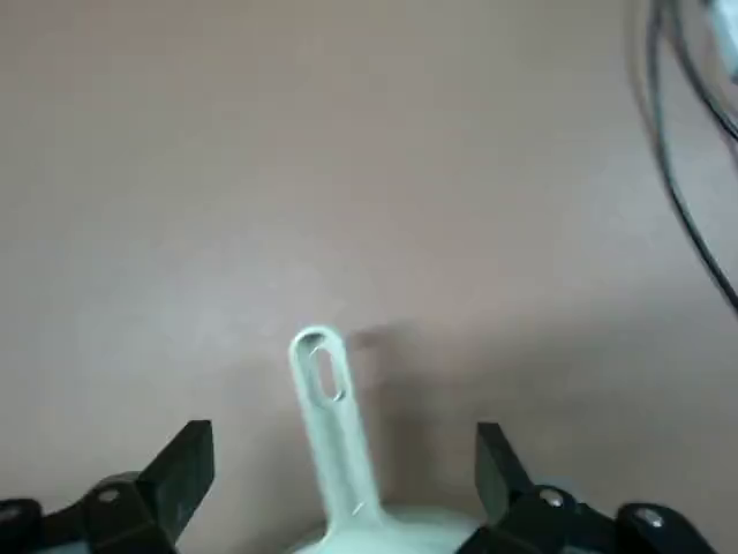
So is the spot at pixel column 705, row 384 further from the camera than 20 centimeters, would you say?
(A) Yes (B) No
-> (A) Yes
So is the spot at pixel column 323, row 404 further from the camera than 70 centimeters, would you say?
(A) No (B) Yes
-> (A) No
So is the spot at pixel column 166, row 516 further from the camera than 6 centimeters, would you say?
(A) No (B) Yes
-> (B) Yes
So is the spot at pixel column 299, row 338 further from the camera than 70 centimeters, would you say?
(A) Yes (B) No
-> (B) No
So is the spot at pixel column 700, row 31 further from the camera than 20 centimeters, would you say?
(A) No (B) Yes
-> (B) Yes
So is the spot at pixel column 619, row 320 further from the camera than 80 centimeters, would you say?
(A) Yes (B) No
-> (B) No
